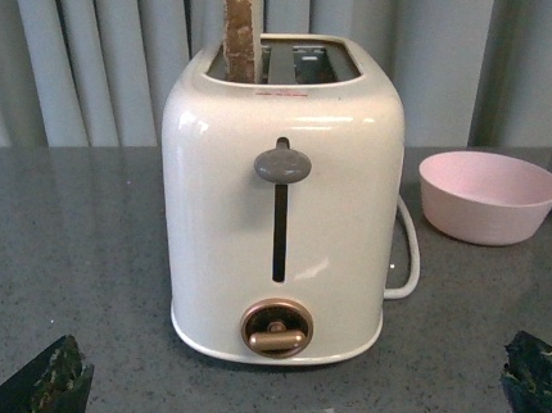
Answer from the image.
* **approach-axis distance from fingertips to the toaster at [281, 212]:** 132 millimetres.
